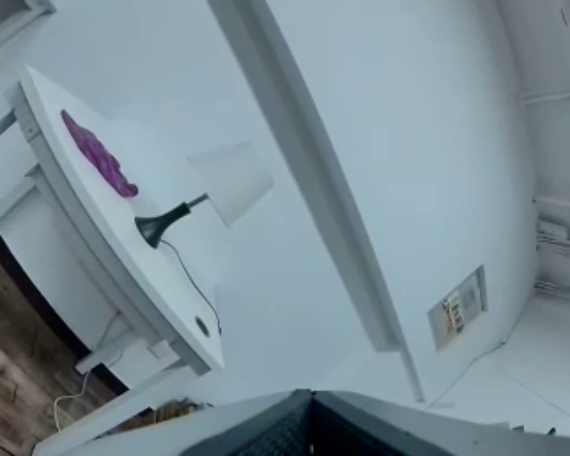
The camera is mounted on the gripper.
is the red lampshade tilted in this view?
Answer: The lampshade is white, not red, and it does look tilted in this view.
Which is the more distant of point (326, 370) and the lamp at (223, 186)?
Answer: Point (326, 370) is further away.
what's the real distance point (326, 370) to point (300, 287)
Report lengths in centimetres.
Answer: My estimate is 57.9cm.
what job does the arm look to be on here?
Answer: probably handling the cloth on the table
Between the cloth at (98, 152) and point (121, 380), what's closest to the camera?
Answer: It looks like the cloth at (98, 152) is nearer.
Work out how far the cloth at (98, 152) is from the lamp at (223, 186). Report lengths in centimetres.
Answer: Roughly 30.5cm in a straight line.
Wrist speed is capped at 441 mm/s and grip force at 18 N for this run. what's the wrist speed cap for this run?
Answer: The wrist speed cap is 441 mm/s.
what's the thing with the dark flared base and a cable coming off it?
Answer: It's a table lamp.
